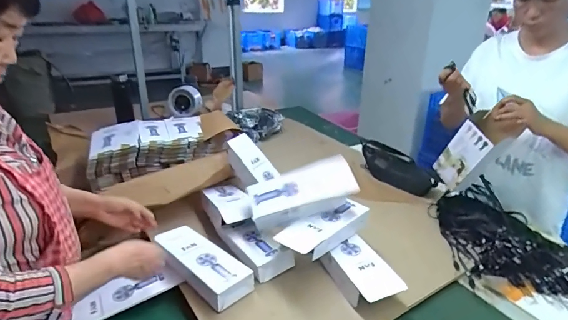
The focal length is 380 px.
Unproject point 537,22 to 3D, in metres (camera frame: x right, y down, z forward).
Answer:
(0.669, -0.361, 1.014)

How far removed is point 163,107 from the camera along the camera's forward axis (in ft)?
7.016

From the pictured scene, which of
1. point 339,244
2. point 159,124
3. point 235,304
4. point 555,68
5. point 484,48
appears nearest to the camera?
point 235,304

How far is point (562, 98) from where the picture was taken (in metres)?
1.092

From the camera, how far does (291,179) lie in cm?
92.3

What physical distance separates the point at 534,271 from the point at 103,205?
1.044m

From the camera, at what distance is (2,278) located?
0.550 metres

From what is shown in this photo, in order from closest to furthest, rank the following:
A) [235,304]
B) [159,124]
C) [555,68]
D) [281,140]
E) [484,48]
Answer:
[235,304] < [555,68] < [484,48] < [159,124] < [281,140]

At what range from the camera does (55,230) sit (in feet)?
2.203

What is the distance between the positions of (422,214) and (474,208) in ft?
0.467

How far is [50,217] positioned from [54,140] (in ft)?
3.100

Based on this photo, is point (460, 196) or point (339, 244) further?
point (460, 196)

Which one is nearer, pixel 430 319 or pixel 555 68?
pixel 430 319

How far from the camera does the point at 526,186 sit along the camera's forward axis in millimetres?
1116

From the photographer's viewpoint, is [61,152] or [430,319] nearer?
[430,319]

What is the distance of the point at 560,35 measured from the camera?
1043 mm

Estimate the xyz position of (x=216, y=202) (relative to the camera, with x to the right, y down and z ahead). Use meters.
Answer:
(-0.181, 0.114, 1.029)

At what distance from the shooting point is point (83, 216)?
0.929 meters

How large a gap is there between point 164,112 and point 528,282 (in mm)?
1822

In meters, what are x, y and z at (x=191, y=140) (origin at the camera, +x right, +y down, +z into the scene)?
(-0.306, -0.063, 1.270)

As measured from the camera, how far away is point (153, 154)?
4.040 ft

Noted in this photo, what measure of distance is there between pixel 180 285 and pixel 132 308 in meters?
0.107

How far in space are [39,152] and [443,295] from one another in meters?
0.895
